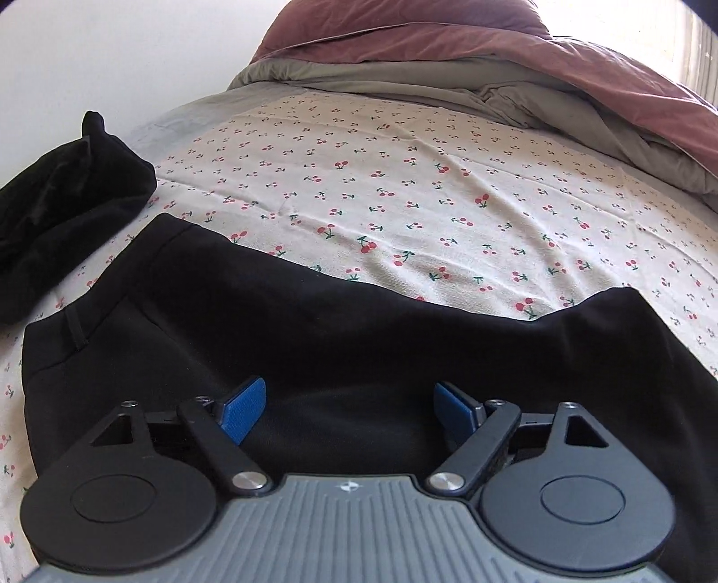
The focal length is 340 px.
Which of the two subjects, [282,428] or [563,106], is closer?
[282,428]

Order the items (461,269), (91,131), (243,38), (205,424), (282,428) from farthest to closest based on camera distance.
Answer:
(243,38), (91,131), (461,269), (282,428), (205,424)

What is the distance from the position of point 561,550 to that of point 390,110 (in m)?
0.524

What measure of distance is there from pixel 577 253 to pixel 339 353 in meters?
0.200

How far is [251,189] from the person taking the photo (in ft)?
0.981

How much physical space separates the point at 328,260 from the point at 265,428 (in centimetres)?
12.5

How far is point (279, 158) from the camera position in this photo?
13.52 inches

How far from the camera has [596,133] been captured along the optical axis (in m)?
0.357

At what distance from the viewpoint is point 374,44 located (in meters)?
0.504

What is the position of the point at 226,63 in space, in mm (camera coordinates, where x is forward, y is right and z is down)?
(1104, -535, -1065)

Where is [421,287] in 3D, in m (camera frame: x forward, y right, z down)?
(0.201, 0.044, -0.012)

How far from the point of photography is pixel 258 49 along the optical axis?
622 millimetres

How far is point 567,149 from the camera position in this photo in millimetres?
363

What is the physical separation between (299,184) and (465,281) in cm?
18.5

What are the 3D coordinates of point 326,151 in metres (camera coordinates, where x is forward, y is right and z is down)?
(0.343, -0.024, -0.172)

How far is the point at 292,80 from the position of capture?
0.650 m

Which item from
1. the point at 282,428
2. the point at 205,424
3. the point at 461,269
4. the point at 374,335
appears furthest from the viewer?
the point at 461,269

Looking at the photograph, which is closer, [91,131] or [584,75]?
[91,131]

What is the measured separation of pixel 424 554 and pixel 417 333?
0.121 meters

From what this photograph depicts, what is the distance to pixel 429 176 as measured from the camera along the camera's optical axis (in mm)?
299

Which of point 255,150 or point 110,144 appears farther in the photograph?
point 255,150

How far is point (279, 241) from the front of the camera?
240 millimetres

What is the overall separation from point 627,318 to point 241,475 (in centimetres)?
19.3
